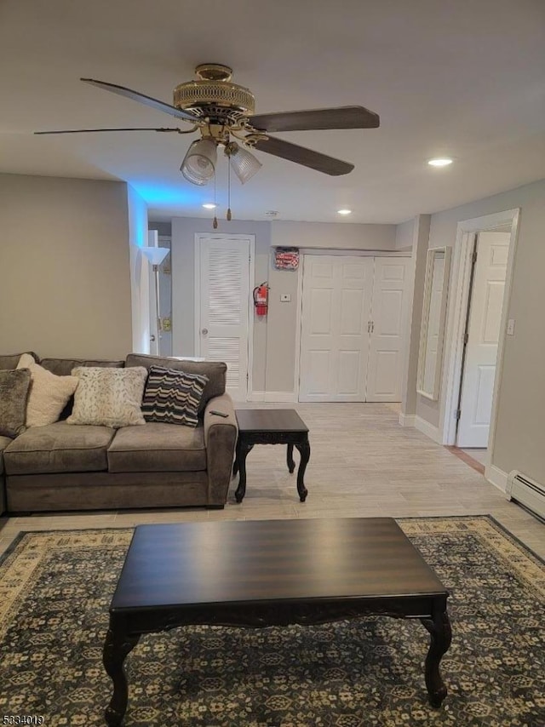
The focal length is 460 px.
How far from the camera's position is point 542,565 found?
2637 millimetres

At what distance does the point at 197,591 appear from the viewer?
5.40 ft

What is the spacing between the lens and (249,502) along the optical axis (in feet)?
10.9

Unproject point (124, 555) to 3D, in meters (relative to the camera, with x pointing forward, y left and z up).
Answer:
(2.64, 0.85, -1.10)

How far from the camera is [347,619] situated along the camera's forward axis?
1.66 meters

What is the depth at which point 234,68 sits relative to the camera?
5.59ft

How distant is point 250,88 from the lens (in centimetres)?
190

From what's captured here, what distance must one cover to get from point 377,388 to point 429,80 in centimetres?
514

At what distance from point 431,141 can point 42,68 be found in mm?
1880

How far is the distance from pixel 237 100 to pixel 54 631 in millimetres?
2274

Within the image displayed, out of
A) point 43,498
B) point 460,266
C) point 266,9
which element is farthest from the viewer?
point 460,266

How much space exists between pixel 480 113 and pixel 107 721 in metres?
2.85

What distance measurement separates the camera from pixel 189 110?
156 centimetres

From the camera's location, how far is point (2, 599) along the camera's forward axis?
2.23 meters

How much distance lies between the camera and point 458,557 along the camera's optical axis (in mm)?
2689

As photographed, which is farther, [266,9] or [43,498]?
[43,498]

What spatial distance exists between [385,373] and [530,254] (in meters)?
3.31

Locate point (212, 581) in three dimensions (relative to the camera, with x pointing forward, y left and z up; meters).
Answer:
(1.71, 0.22, -0.81)

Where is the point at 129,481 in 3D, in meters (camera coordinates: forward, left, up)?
(3.09, 0.96, -0.79)

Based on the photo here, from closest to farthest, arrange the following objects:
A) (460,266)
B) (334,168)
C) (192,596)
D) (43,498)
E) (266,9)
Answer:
(266,9), (192,596), (334,168), (43,498), (460,266)

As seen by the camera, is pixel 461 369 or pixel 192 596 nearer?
pixel 192 596

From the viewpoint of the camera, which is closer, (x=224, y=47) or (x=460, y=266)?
(x=224, y=47)

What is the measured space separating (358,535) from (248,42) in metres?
1.95
